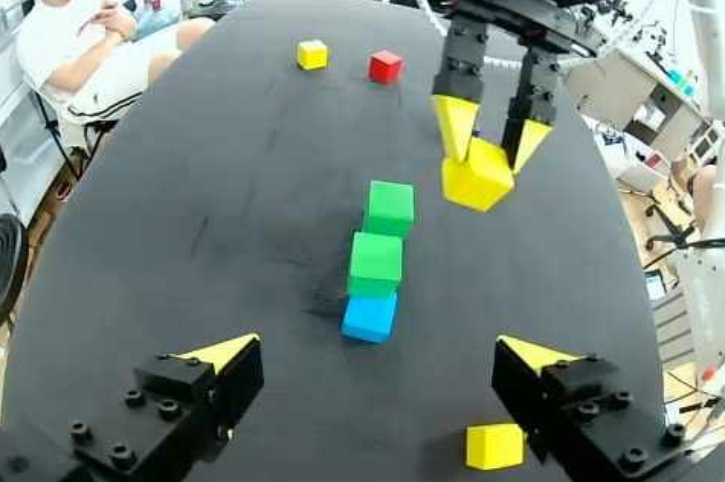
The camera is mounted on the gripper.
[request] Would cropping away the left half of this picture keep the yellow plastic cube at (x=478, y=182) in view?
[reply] yes
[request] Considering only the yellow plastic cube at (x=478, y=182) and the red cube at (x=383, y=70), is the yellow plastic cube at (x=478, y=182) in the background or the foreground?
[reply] the foreground
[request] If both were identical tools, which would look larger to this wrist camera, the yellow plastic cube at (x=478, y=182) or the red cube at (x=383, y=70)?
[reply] the yellow plastic cube
